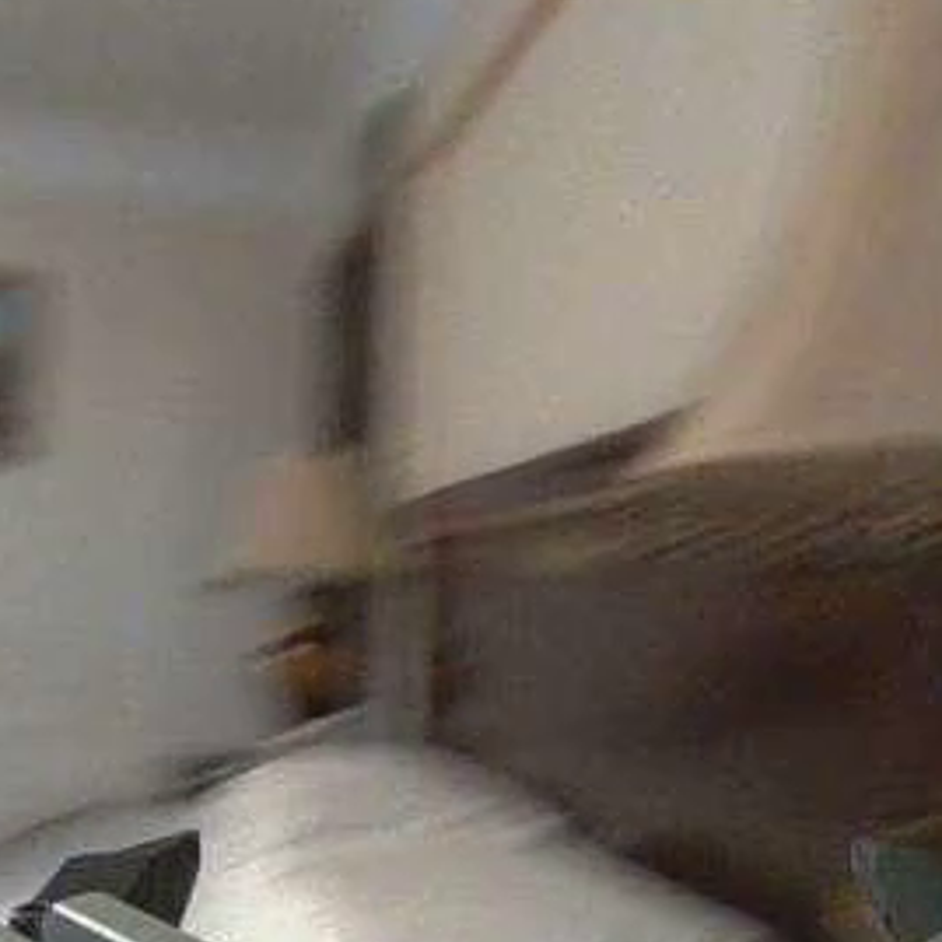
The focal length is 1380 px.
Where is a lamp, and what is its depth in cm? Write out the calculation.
Location: (306, 534)
Endpoints: (295, 456), (295, 716)
Size in pixels = 716 - 456 = 260 px
Actual size ≈ 60.6 cm
Depth = focal length × actual size / size in pixels = 1380 × 60.6 / 260 = 321.6 cm
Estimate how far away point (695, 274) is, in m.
1.633
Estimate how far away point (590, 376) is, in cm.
199.3
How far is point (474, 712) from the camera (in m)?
2.400
